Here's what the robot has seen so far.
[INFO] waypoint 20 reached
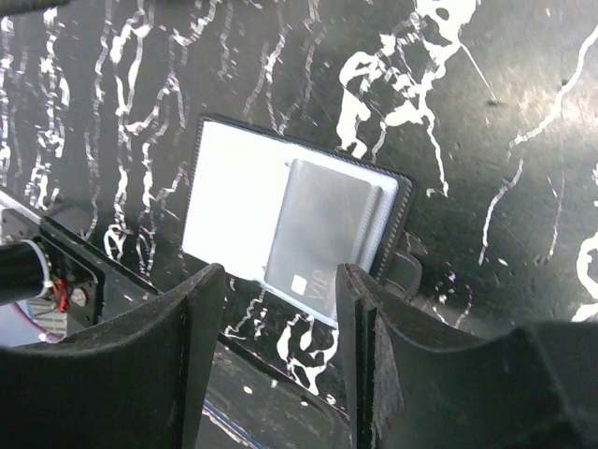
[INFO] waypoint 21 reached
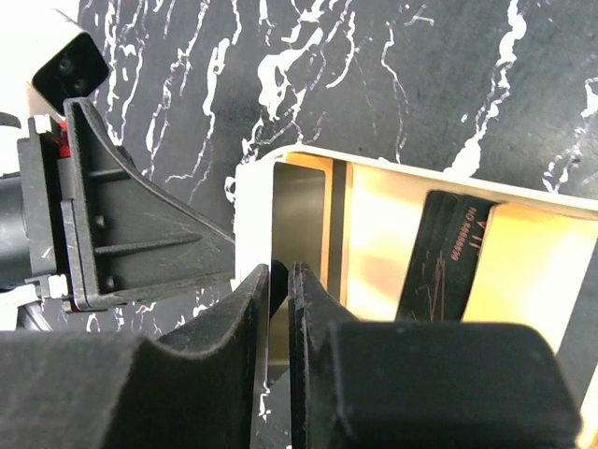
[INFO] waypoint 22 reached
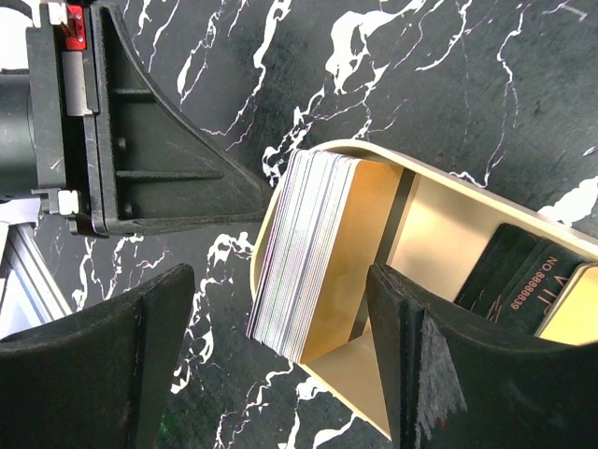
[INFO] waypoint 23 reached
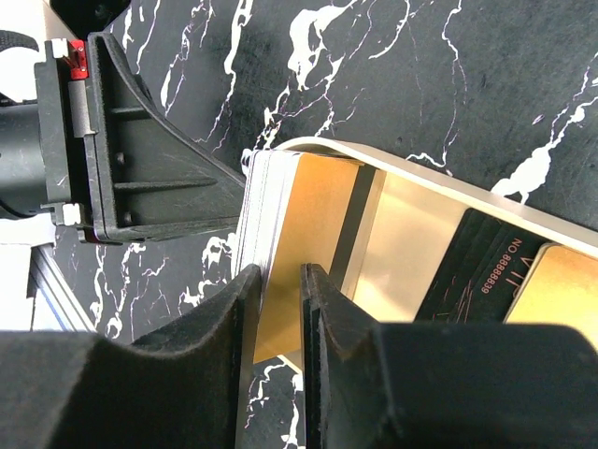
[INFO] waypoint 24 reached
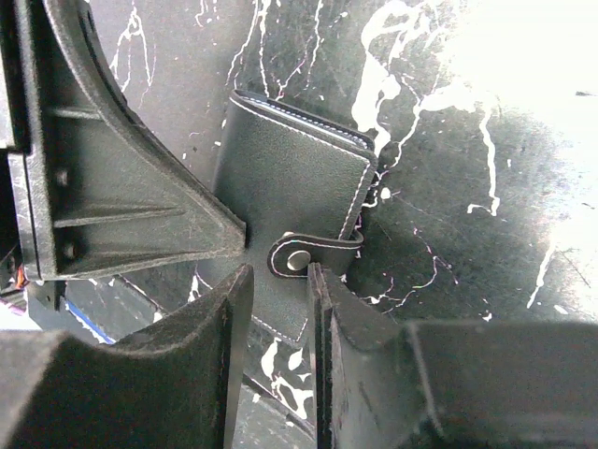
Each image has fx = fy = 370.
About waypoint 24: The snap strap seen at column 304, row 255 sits 15.8 centimetres from the camera.
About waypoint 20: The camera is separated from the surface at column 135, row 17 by 28.6 centimetres.
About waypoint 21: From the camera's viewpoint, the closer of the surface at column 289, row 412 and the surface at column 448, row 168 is the surface at column 448, row 168.
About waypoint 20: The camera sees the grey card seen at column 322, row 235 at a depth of 21.7 centimetres.
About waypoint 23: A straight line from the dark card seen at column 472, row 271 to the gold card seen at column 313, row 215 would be 6.8 centimetres long.
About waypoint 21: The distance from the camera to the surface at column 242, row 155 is 24.7 centimetres.
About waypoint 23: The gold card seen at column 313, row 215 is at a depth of 14.6 centimetres.
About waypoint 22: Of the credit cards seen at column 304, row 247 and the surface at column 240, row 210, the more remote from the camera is the surface at column 240, row 210.
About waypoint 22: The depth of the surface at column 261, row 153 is 22.5 centimetres.
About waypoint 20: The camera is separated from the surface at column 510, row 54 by 16.7 centimetres.
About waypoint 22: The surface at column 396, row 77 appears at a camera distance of 17.5 centimetres.
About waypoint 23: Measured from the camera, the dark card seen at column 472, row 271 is 14.8 centimetres away.
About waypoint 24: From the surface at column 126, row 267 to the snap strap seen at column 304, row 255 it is 7.4 centimetres.
